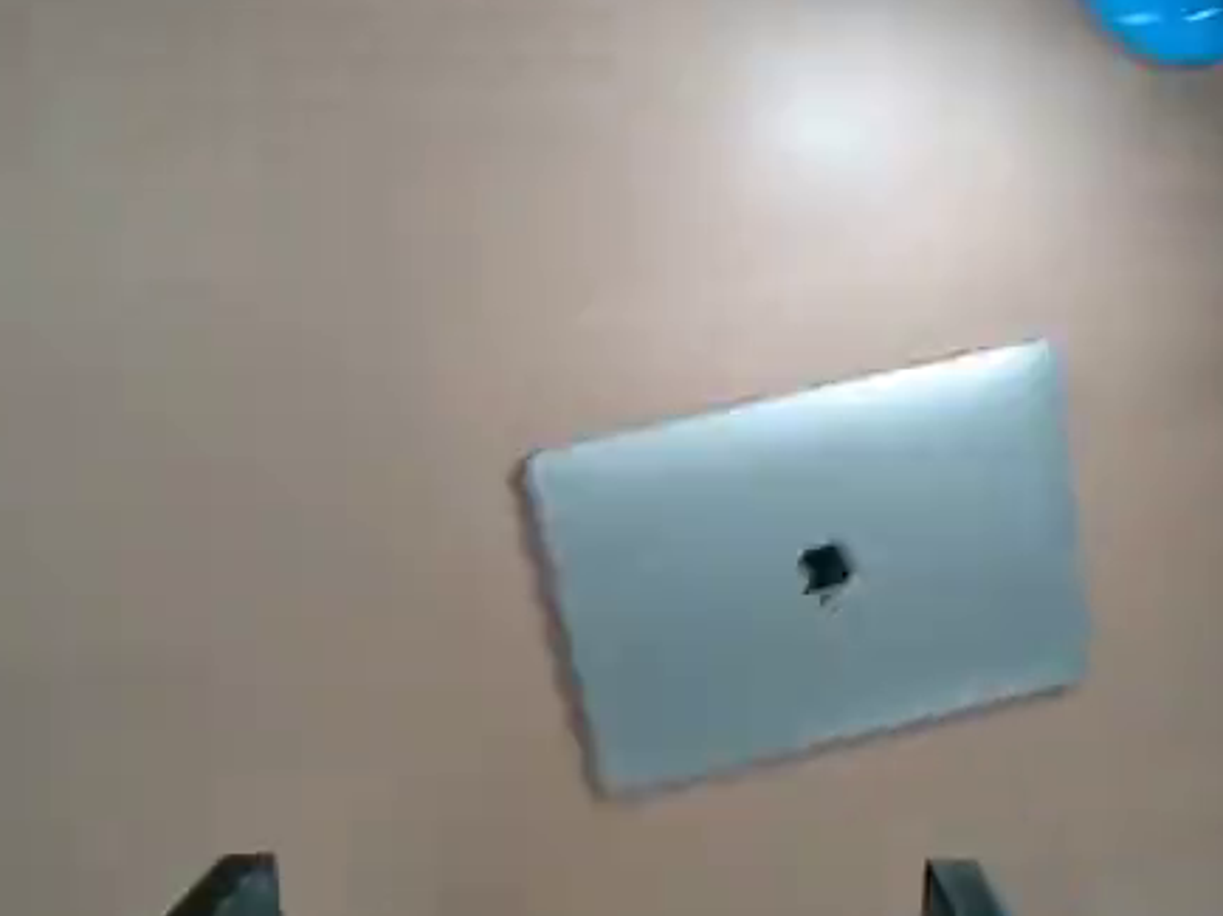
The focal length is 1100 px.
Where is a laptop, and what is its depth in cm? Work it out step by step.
Location: (835, 562)
Edge pixels: (563, 627), (1074, 511)
Size in the image = √((1074 − 563)² + (627 − 511)²) = 524 px
Actual size ≈ 30.1 cm
Distance = focal length × actual size ÷ size in the image = 1100 × 30.1 ÷ 524 = 63.2 cm
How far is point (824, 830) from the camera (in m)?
0.671
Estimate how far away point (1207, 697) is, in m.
0.683
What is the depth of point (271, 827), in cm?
62.7
